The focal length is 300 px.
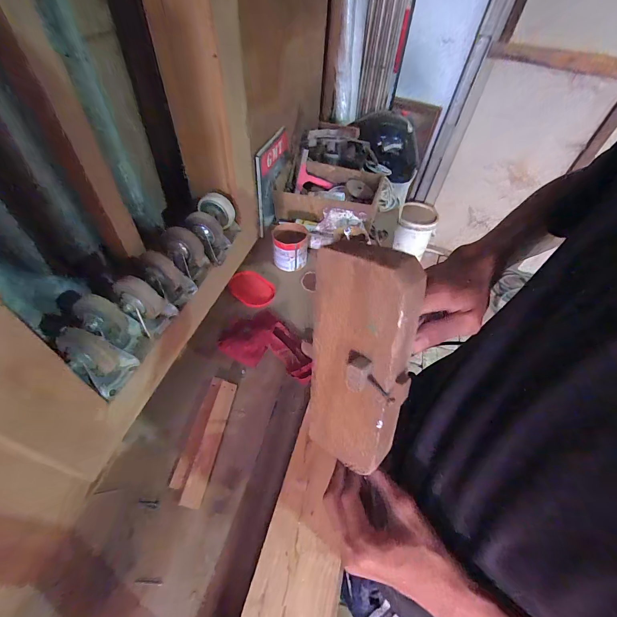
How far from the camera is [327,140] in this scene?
4.007 ft

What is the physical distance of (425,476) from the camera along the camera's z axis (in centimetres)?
32.0

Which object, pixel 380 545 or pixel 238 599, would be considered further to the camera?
pixel 238 599

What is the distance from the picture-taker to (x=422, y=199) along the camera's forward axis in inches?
81.44

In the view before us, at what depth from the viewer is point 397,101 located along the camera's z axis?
1768 mm

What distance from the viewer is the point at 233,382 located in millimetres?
690

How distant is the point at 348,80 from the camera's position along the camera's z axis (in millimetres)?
1489

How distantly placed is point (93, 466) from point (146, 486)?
6.23 inches

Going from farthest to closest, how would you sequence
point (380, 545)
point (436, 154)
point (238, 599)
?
point (436, 154) > point (238, 599) > point (380, 545)

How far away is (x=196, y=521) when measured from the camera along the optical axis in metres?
0.519

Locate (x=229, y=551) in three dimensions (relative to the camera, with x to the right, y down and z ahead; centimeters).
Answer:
(-13.0, 40.1, 50.1)

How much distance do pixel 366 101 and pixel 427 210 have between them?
818 mm

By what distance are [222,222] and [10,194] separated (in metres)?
0.314

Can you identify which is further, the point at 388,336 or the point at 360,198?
the point at 360,198

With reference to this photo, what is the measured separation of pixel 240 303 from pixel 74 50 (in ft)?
1.837

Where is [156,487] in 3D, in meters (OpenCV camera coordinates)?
(-0.271, 0.321, 0.545)

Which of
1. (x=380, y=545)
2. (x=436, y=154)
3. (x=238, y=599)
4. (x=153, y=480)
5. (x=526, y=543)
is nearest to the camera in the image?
(x=526, y=543)

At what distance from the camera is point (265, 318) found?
0.805 m

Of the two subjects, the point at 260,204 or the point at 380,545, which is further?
the point at 260,204

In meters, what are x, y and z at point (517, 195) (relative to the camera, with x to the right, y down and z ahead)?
(1.424, -0.771, 2.074)

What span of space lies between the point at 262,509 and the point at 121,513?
234mm

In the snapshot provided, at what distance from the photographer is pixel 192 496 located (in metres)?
0.535

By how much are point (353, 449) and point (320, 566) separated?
0.323 metres
